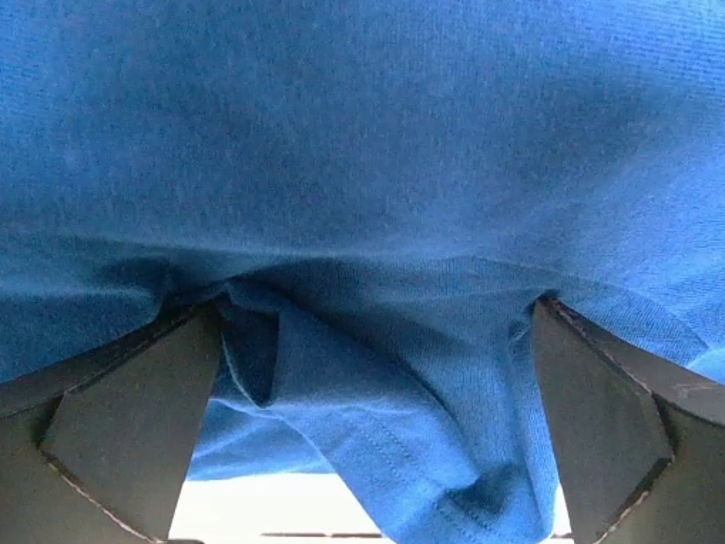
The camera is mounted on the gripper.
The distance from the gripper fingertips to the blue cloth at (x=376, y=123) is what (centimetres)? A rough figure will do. approximately 7 centimetres
